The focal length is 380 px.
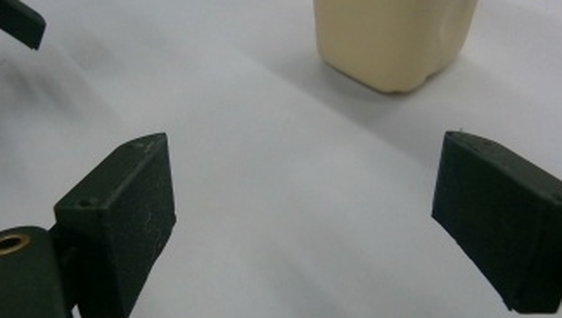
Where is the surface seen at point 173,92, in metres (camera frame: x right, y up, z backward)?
(-0.080, 0.049, -0.279)

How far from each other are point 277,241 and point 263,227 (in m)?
0.011

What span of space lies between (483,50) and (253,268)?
0.228 meters

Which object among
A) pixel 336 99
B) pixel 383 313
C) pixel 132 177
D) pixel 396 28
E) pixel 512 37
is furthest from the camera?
pixel 512 37

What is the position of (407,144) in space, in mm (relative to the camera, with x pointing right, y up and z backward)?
(75, 9, -223)

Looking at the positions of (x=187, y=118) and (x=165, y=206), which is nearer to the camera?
(x=165, y=206)

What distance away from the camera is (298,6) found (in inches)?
13.56

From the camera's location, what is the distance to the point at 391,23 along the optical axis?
0.207 meters

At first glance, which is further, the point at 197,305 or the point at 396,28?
the point at 396,28

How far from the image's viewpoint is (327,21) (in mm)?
239

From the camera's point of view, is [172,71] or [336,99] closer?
[336,99]

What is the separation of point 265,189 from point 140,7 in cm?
26.8

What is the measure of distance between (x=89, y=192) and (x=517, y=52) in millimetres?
297

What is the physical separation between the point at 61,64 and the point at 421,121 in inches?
11.64

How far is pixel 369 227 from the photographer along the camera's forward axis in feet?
0.622

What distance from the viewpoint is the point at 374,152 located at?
222 millimetres

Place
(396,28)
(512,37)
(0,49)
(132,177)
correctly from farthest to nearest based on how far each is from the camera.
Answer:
(0,49), (512,37), (396,28), (132,177)

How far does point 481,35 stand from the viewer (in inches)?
11.30

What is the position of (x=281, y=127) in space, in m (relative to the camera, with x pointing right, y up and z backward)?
(0.000, 0.020, -0.243)

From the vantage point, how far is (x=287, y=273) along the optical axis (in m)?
0.178

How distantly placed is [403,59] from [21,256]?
21.1 cm

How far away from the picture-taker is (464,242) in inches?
3.71

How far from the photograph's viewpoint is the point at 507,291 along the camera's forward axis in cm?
8.1
